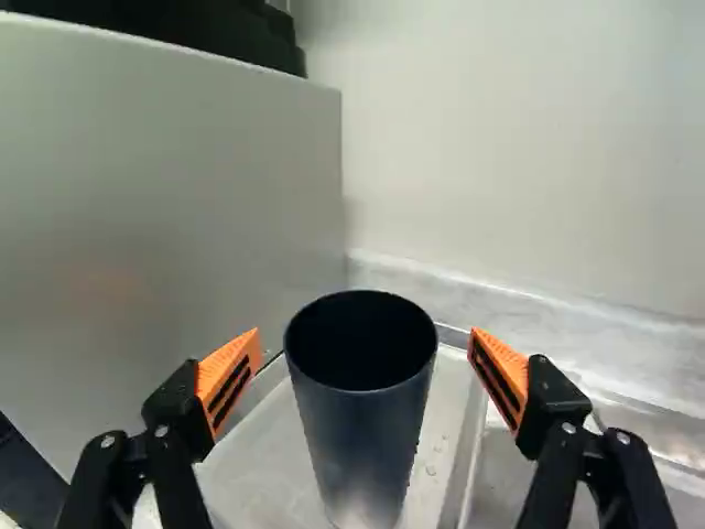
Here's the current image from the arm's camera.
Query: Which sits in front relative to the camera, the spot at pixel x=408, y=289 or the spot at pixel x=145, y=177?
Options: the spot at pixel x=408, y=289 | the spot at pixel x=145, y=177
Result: the spot at pixel x=145, y=177
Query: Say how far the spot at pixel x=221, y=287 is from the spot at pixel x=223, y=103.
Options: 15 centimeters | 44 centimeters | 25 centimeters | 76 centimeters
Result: 15 centimeters
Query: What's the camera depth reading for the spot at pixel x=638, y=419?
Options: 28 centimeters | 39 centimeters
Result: 28 centimeters
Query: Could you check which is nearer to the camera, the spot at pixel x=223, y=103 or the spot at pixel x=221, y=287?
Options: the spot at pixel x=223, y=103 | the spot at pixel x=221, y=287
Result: the spot at pixel x=223, y=103
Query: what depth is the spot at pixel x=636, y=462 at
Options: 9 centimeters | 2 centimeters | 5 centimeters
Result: 9 centimeters
